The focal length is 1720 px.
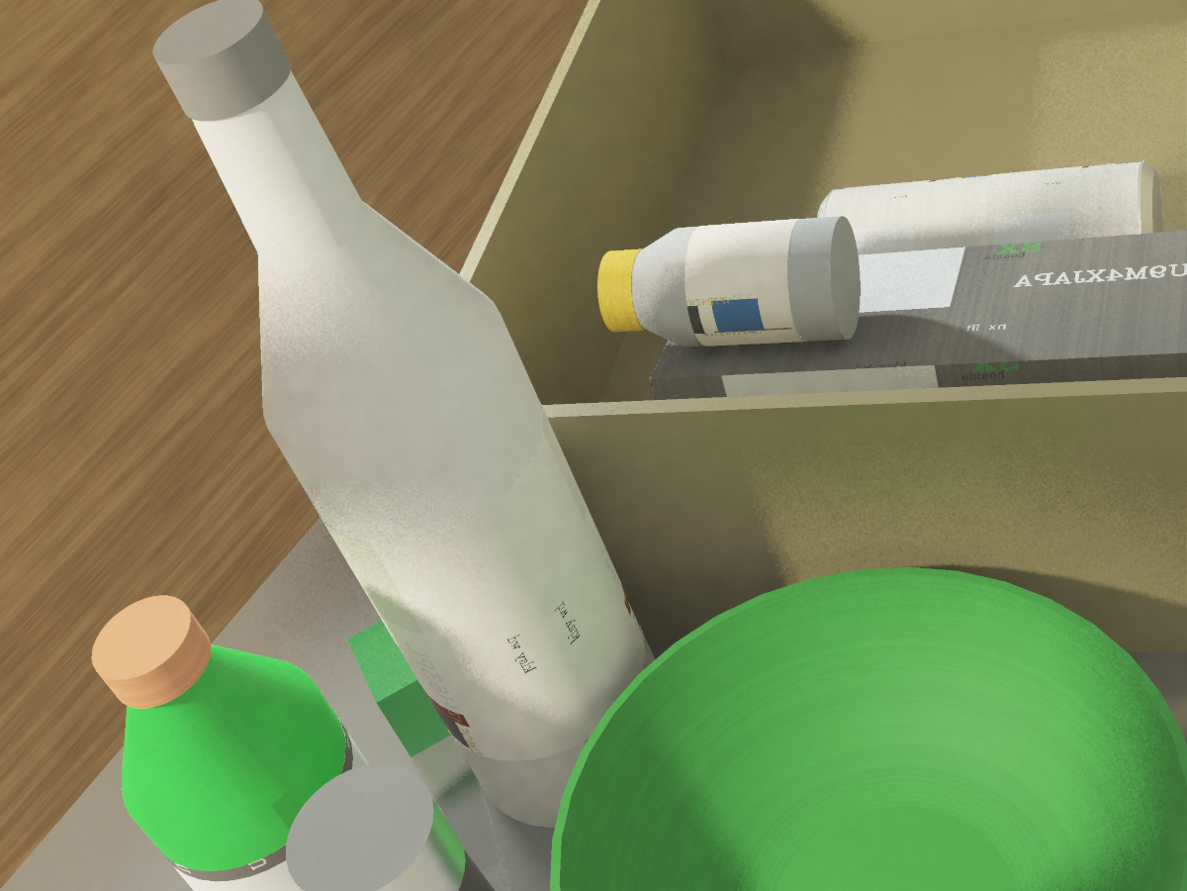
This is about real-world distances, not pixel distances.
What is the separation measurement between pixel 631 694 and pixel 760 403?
103 millimetres

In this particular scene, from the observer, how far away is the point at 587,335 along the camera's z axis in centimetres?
74.2

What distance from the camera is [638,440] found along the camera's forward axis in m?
0.568

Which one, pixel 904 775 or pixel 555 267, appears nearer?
pixel 904 775

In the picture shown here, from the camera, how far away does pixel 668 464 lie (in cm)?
57.3

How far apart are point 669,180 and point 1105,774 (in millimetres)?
411

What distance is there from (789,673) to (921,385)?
0.358 ft

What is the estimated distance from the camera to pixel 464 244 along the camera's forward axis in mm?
1110

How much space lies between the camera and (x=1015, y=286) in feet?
2.007

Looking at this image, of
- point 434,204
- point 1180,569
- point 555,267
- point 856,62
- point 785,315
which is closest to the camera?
point 1180,569

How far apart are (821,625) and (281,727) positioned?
184 mm

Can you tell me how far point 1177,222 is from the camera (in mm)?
722

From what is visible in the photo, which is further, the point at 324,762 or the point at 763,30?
the point at 763,30

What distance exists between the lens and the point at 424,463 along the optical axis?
0.485m

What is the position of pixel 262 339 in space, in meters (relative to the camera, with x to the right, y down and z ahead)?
(-0.094, -0.030, 0.487)

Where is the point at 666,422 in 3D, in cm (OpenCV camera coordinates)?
(2.4, -0.8, 55.8)

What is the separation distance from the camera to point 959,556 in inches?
22.37
